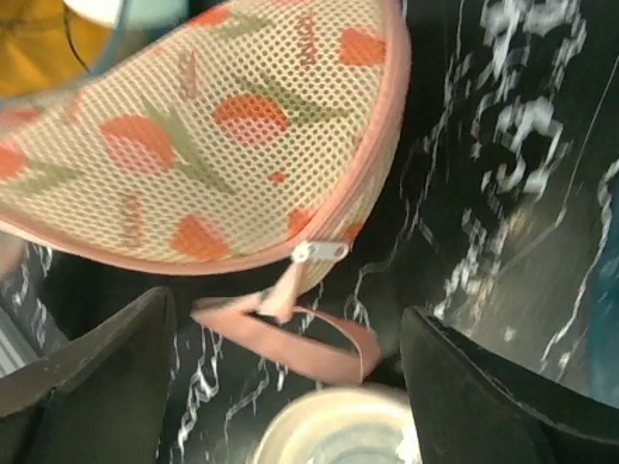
Query: Which is closest to the camera between the surface at column 374, row 243 and the surface at column 529, row 296?
Result: surface at column 529, row 296
Query: Camera-to-surface at column 258, row 157 range, in inches? Digits only.
Result: 8.6
Query: I want the one farther from the camera, the surface at column 54, row 119 or the surface at column 75, row 67.
Result: surface at column 75, row 67
Query: What's the depth to the surface at column 317, row 274, in inches? Digits only.
Result: 9.4
